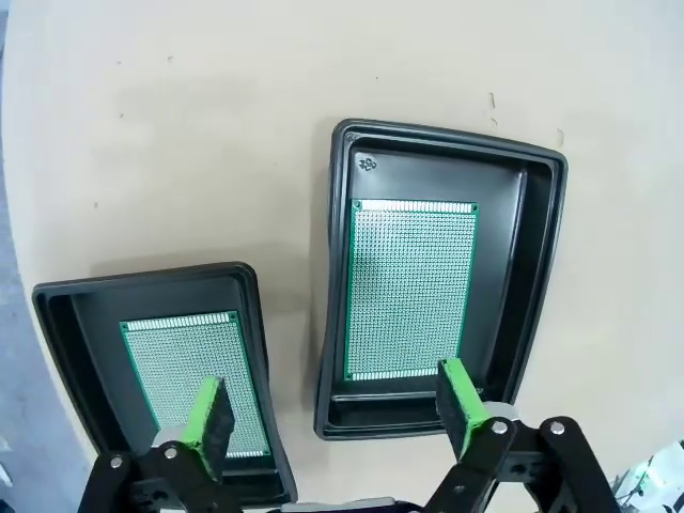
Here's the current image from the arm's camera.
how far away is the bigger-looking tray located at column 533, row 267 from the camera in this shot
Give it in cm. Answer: Approximately 22.1 centimetres
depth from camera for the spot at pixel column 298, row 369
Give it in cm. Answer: Approximately 24.2 centimetres
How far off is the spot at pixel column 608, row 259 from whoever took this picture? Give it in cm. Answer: Approximately 25.4 centimetres
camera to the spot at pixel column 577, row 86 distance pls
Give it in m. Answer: Approximately 0.212 metres
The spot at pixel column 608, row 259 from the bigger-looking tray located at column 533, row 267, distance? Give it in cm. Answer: Approximately 9.7 centimetres
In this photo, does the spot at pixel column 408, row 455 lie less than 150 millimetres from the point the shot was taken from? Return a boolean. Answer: False
